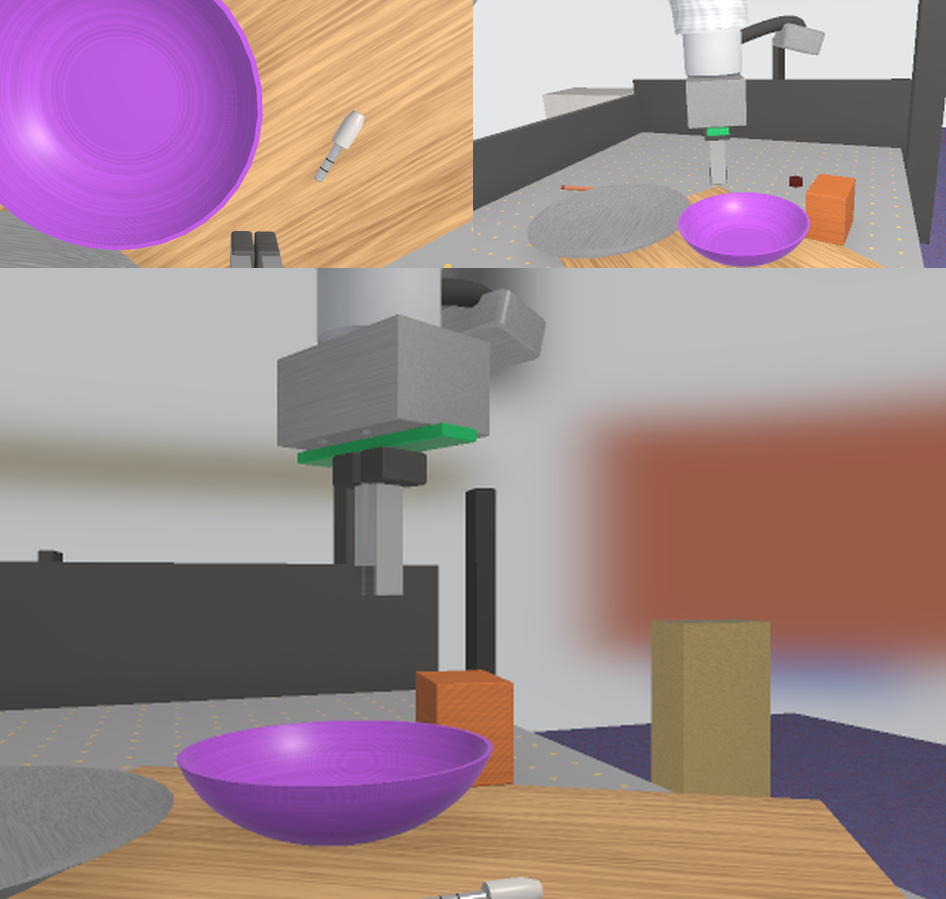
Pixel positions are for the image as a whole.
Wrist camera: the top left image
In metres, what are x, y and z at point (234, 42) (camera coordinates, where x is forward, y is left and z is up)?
(0.228, 0.001, 0.051)

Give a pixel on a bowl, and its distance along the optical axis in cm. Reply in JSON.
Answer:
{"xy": [104, 96], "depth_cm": 26.7}

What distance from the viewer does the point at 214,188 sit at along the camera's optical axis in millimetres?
256

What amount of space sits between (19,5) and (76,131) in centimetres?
8.5

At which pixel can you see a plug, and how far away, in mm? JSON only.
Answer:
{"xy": [342, 141], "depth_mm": 270}

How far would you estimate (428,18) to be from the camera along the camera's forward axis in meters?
0.262

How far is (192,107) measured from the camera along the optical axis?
0.270m

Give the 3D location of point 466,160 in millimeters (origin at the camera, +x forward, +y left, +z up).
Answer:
(290, -164, -19)

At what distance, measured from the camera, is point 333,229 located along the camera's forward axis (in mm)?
303

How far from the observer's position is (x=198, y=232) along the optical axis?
0.301 m

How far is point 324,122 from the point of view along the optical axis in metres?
0.279

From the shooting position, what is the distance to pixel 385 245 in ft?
1.008

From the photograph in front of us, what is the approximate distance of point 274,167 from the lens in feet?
0.944
